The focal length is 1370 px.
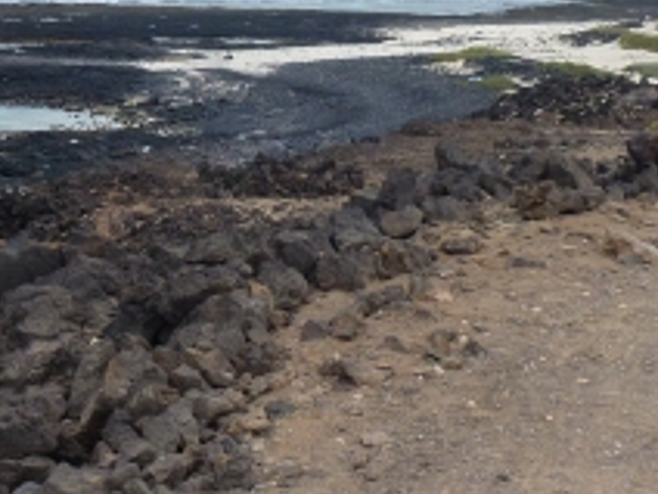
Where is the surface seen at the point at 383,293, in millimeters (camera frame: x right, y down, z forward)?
(433, 373, 10905)

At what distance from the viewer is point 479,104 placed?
3965 centimetres

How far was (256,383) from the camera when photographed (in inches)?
364

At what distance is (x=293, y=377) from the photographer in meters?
9.39

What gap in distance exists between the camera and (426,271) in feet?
38.4

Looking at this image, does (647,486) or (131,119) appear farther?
(131,119)

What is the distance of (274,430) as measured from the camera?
8.55m

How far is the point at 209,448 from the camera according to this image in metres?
8.26

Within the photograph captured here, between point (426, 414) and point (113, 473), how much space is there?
2.07 m

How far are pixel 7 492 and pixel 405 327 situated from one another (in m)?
3.31

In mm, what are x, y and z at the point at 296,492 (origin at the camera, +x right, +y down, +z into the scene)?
(-184, 1383, 7683)

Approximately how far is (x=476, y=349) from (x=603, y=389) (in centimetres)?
106

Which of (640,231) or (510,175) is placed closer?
(640,231)

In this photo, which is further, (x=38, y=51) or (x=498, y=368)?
(x=38, y=51)

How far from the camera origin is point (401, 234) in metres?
13.1

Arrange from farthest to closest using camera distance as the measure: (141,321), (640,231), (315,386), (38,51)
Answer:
(38,51) > (640,231) > (141,321) > (315,386)

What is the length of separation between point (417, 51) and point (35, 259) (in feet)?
143

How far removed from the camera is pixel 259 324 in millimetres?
10048

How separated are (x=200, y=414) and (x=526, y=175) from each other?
26.8 feet

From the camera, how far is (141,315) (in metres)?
11.1

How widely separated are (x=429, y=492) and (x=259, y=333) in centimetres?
269

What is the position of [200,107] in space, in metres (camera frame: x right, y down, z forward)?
(-3.79, -4.10, 40.44)

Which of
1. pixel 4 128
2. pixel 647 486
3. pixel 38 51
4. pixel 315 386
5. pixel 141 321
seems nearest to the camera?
pixel 647 486
